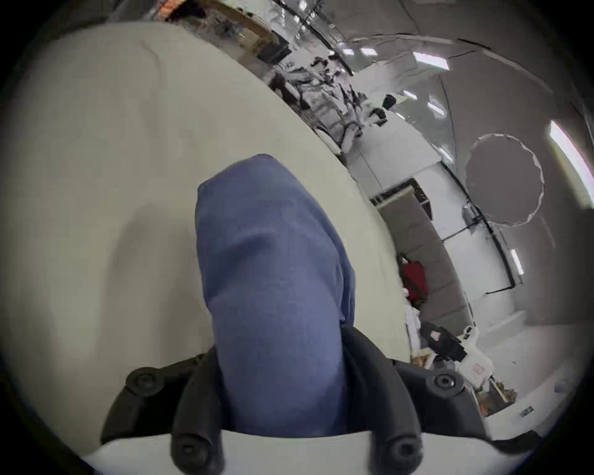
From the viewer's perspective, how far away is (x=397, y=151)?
8.506 feet

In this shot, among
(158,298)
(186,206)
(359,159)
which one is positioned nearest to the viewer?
(158,298)

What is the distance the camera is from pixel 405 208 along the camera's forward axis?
120.4cm

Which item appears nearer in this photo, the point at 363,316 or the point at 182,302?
the point at 182,302

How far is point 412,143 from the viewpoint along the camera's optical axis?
242.0 cm

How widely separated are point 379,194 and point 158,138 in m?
3.094

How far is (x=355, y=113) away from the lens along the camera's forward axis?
1865 millimetres

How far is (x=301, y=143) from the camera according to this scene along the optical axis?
20.97 inches

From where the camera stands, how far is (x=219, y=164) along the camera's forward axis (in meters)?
0.195

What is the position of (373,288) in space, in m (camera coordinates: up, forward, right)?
(-0.138, 0.440, 0.208)

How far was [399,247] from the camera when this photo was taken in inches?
43.72

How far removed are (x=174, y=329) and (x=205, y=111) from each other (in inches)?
11.99

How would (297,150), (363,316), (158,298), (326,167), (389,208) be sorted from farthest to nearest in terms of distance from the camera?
1. (389,208)
2. (326,167)
3. (297,150)
4. (363,316)
5. (158,298)

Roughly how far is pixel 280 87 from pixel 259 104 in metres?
3.190

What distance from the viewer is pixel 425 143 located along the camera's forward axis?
2.245 m

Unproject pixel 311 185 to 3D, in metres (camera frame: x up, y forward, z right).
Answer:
(0.126, 0.408, 0.034)

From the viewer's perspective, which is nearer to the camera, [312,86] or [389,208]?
[389,208]

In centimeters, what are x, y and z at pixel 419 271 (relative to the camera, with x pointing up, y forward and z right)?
(-20.3, 88.4, 74.1)

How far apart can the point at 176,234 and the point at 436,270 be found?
4.050 feet

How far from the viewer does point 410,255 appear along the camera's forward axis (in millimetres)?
1027

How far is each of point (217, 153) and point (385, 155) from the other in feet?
11.120

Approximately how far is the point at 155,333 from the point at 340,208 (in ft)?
1.670
